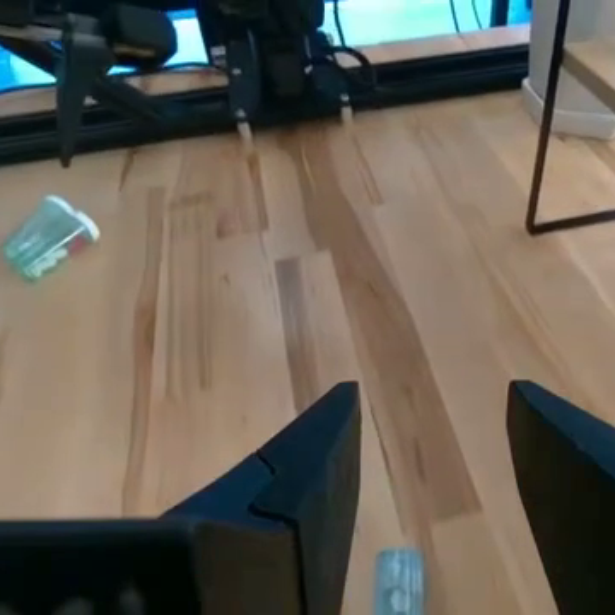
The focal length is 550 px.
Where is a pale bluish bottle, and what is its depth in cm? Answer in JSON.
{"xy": [58, 231], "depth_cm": 44.0}
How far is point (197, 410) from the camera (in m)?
0.34
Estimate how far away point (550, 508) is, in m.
0.09
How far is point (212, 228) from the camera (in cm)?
46.1
